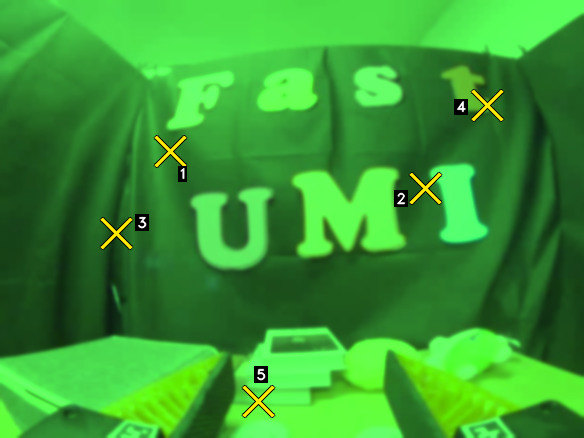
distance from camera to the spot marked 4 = 103.6 cm
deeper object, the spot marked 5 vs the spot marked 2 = The spot marked 2
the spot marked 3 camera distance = 113.1 cm
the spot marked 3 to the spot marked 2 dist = 120.4 cm
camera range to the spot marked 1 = 120.1 cm
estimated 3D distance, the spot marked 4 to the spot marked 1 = 135.0 cm
